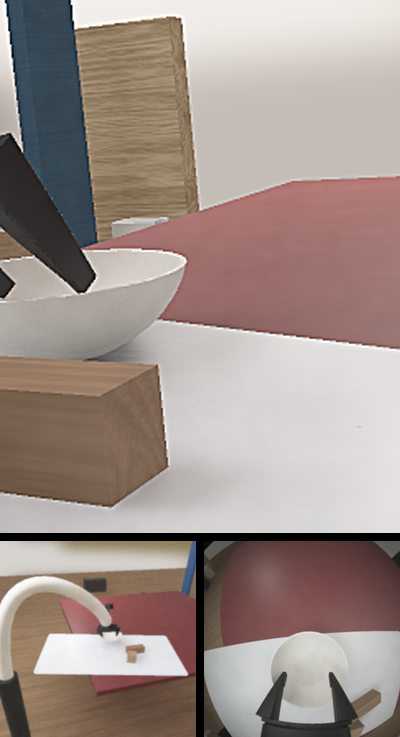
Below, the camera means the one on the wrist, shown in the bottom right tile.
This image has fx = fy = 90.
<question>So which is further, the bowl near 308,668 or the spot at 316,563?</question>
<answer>The spot at 316,563</answer>
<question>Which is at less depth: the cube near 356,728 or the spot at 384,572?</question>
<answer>The cube near 356,728</answer>
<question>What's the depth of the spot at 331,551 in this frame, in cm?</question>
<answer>22.6 centimeters</answer>
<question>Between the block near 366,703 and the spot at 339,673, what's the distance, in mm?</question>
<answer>110 millimeters</answer>
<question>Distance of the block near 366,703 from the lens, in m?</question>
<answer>0.129 meters</answer>
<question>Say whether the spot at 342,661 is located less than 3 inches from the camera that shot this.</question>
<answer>No</answer>
